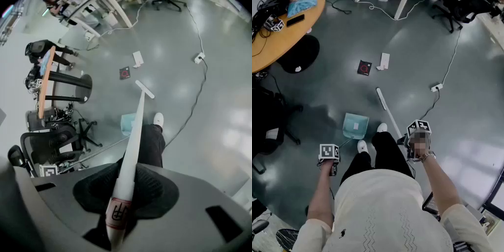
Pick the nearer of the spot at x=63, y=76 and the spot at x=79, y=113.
the spot at x=63, y=76
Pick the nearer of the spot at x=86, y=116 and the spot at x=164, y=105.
the spot at x=164, y=105
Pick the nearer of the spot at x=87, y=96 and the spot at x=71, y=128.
the spot at x=71, y=128
